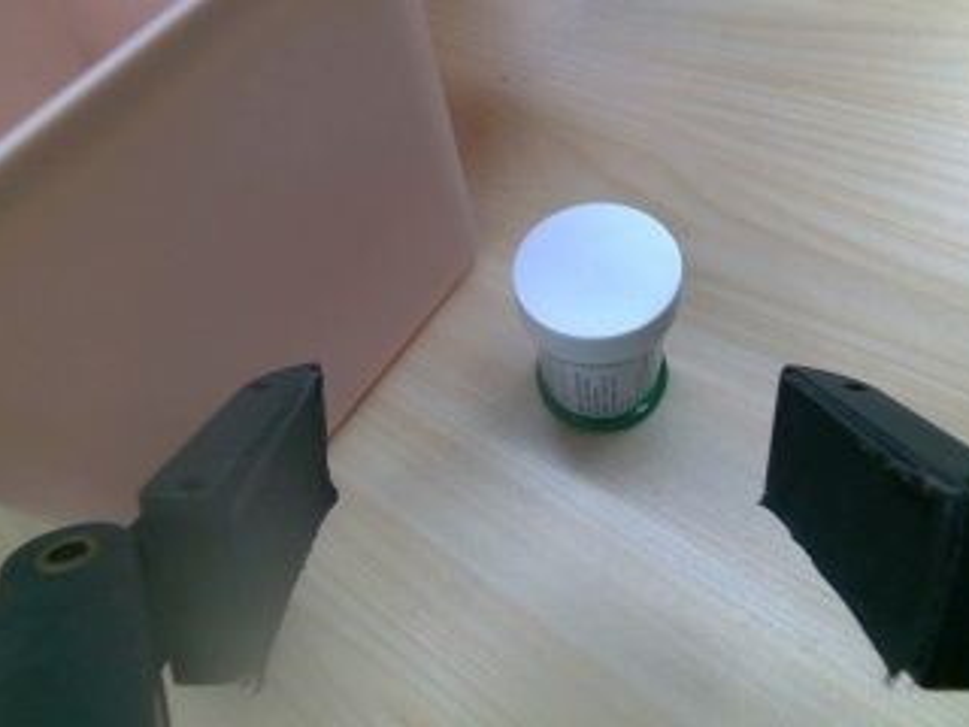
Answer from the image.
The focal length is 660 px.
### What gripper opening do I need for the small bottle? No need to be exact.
3 cm.

